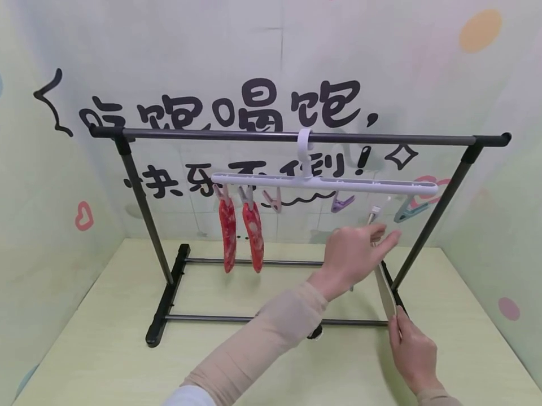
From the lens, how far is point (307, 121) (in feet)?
1.887

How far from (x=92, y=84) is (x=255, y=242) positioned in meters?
0.487

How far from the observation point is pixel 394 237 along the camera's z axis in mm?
408

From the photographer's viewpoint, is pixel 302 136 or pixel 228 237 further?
pixel 228 237

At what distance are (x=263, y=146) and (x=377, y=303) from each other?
51.3 centimetres

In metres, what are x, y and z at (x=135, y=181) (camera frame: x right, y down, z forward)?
(-0.237, -0.042, 0.462)

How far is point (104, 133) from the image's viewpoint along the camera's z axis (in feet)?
1.280

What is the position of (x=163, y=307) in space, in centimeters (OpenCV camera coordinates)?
(-26.0, 27.9, 64.3)

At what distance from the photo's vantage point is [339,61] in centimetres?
51.2

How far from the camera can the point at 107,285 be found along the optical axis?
708 millimetres

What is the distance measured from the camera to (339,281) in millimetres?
374

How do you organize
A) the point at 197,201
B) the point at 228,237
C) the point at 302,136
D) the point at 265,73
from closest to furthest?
1. the point at 302,136
2. the point at 265,73
3. the point at 228,237
4. the point at 197,201

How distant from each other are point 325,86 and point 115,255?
76.1cm

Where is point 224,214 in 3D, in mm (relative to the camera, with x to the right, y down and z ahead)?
(-97, 27, 557)

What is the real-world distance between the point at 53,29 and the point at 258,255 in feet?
2.021

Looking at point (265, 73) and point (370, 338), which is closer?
point (265, 73)

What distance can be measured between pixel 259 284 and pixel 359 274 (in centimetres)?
40.6

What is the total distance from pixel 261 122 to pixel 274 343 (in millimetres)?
457

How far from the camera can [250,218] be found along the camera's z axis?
21.29 inches

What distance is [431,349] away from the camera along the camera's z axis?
479 mm

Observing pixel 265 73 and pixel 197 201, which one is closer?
pixel 265 73

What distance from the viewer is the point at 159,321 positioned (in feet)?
1.983

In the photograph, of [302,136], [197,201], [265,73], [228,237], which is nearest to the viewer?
[302,136]
